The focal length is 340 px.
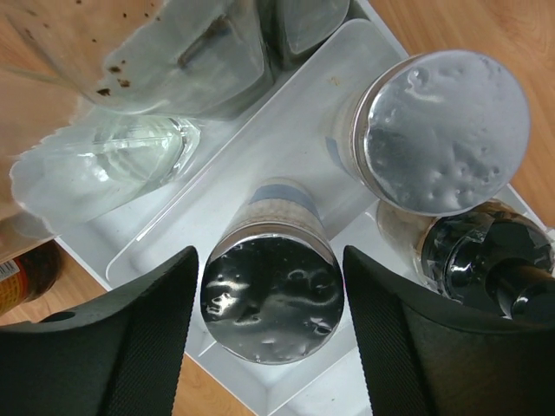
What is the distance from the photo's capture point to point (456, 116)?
0.363ft

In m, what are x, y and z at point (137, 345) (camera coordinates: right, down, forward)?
(-0.033, 0.034, 0.081)

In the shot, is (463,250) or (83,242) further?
(83,242)

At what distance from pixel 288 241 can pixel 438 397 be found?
68 millimetres

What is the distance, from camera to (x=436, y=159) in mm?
114

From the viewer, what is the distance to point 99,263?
26.0 centimetres

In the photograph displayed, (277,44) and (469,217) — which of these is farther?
(277,44)

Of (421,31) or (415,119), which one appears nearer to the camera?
(415,119)

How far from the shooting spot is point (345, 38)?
8.96 inches

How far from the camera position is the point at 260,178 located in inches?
10.59

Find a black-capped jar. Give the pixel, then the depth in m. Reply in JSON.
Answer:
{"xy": [486, 256], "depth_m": 0.157}

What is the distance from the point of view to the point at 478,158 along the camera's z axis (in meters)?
0.11

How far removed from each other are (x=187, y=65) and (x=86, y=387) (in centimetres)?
8.0

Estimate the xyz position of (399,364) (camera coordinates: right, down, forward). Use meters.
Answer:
(0.031, 0.039, 0.083)

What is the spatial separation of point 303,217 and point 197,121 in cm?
14.6

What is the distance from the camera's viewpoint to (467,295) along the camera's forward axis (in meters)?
0.17

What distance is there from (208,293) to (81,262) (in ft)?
0.56

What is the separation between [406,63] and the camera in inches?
4.36

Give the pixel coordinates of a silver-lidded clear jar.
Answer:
(271, 299)
